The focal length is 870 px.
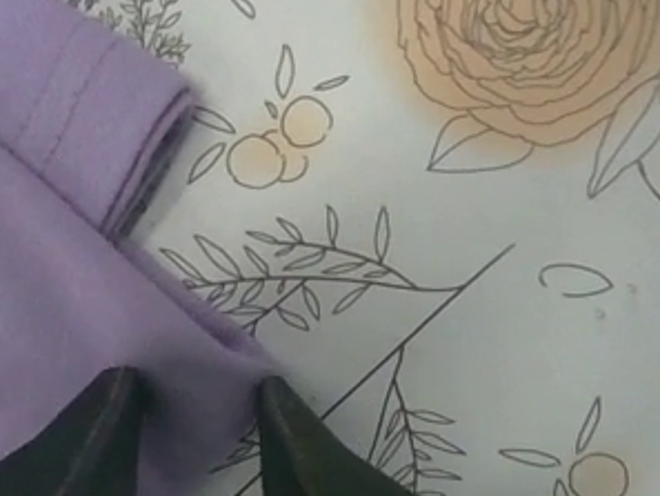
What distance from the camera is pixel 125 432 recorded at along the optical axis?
4.83 inches

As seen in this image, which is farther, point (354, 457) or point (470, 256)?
point (470, 256)

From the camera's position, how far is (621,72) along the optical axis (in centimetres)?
14.0

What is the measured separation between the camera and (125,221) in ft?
0.488

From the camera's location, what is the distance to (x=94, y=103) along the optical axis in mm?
136

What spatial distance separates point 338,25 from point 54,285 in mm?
62

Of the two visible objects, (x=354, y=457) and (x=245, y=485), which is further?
(x=245, y=485)

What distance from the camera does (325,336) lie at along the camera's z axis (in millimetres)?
149

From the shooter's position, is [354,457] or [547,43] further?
[547,43]

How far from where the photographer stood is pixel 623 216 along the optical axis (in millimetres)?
143

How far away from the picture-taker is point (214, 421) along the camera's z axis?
0.480 ft

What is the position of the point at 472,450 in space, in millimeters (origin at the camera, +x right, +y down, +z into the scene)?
(24, 34, 150)

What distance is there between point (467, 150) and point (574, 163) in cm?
1.6

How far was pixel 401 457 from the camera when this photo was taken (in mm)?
152

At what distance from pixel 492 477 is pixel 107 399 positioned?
6.8 centimetres

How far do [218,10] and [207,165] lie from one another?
2.5cm

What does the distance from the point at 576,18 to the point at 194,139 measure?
0.062 meters

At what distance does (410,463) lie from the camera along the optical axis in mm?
152

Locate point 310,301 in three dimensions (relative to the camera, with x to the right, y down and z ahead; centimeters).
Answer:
(-0.4, 0.9, 14.9)

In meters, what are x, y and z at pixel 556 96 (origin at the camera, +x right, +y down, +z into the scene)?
(0.034, -0.023, 0.141)
